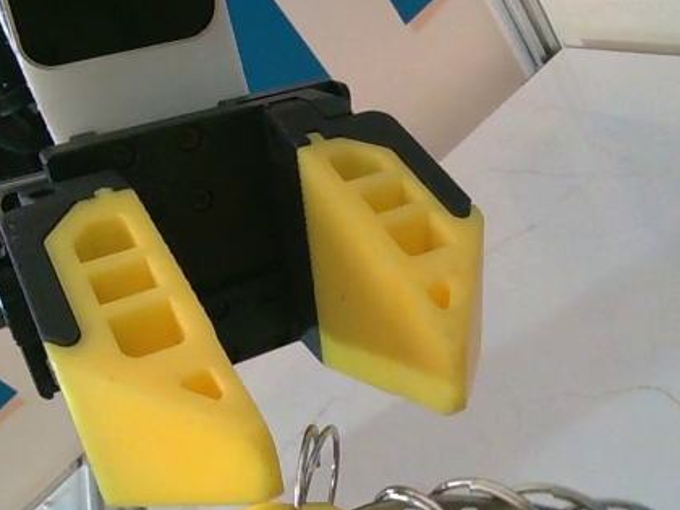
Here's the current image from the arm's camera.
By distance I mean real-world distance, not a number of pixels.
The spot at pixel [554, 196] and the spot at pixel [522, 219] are 4 cm apart.
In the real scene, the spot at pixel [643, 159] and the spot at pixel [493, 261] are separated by 15 cm, point to point.
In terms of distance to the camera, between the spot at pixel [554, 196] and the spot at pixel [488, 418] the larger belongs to the spot at pixel [554, 196].
